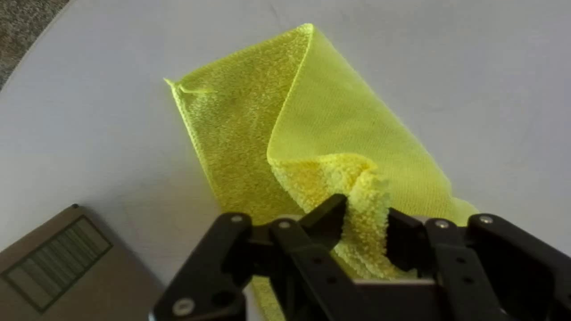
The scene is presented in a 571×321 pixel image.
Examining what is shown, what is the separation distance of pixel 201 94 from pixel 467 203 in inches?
7.94

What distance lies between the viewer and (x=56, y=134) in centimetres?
27.0

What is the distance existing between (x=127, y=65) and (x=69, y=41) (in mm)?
46

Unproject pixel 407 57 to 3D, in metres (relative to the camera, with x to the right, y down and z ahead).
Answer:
(0.075, -0.065, 0.202)

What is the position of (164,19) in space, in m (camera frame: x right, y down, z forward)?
(-0.082, -0.095, 0.219)

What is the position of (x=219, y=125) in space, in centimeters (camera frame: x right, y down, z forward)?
(-4.8, -2.7, 23.3)

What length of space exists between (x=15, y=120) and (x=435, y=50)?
323mm

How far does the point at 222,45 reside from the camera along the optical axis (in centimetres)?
21.8

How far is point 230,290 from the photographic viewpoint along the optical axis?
9.7 cm

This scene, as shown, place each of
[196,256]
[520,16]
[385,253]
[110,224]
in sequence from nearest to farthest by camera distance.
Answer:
[196,256]
[385,253]
[520,16]
[110,224]

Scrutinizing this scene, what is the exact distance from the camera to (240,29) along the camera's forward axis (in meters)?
0.21

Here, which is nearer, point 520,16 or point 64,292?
point 520,16

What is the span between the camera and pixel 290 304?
10.5cm

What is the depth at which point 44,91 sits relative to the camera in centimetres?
25.6

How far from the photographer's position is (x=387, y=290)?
0.306ft

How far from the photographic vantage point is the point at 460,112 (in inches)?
8.29

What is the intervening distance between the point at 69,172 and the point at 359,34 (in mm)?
261

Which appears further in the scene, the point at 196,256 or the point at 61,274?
the point at 61,274

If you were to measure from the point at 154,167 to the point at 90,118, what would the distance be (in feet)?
0.20

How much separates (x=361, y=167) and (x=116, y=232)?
0.24 metres

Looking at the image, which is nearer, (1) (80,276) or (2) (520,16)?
(2) (520,16)

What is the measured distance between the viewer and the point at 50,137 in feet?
0.89

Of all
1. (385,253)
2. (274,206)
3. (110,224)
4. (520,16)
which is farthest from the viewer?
(110,224)
